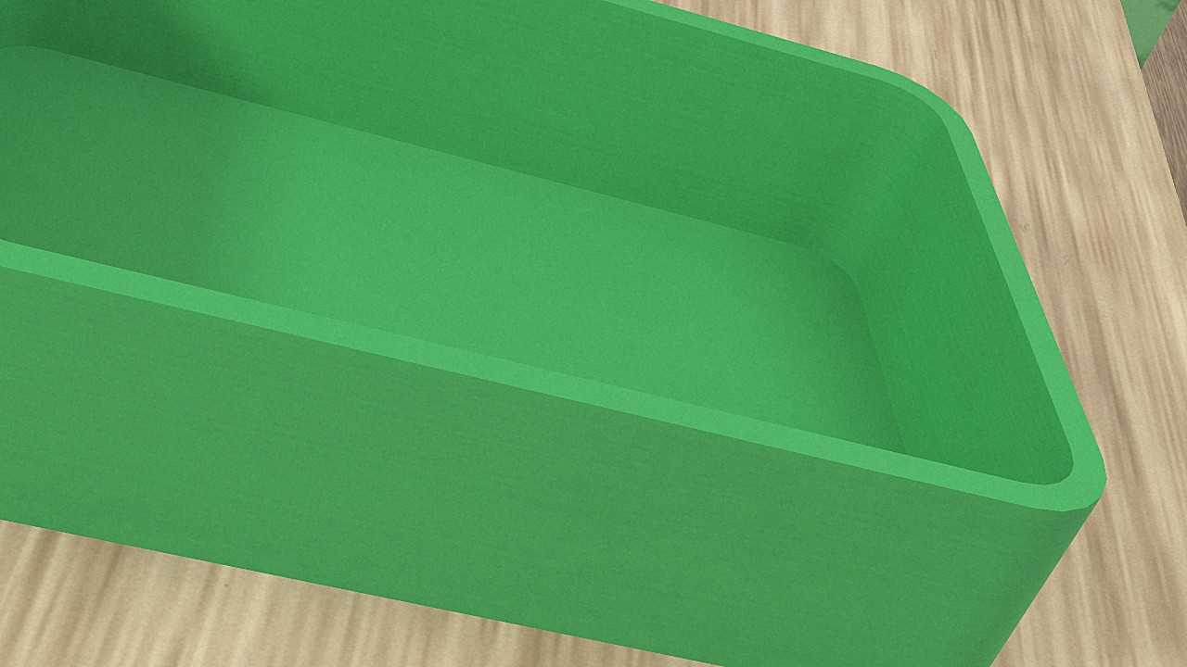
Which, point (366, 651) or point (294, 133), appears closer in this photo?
point (366, 651)

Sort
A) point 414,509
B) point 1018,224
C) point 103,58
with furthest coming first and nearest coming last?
1. point 1018,224
2. point 103,58
3. point 414,509

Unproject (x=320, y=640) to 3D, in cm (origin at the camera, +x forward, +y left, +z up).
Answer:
(31.5, 4.0, -4.5)

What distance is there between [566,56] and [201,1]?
6.9cm

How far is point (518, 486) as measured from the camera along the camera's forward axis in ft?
1.035

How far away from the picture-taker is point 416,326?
0.378 m

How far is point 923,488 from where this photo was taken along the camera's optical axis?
322mm

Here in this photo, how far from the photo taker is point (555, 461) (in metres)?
0.313

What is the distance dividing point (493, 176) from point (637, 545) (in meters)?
0.122

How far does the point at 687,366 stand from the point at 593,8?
70mm

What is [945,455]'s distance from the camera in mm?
385

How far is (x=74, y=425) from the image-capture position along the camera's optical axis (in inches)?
11.90

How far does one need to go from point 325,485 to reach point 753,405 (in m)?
0.108

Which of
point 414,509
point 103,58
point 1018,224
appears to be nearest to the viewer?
point 414,509

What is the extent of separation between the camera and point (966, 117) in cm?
53.1

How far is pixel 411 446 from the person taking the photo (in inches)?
12.17

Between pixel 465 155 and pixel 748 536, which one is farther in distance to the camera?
pixel 465 155

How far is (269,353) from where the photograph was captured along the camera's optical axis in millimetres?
297

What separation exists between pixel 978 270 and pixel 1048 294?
0.090m

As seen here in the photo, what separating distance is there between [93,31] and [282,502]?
0.428 ft

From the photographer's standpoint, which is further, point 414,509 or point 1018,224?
point 1018,224

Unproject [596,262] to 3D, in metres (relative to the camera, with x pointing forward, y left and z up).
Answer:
(0.415, -0.001, 0.014)

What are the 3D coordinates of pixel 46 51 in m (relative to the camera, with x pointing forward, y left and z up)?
(0.405, 0.102, 0.053)
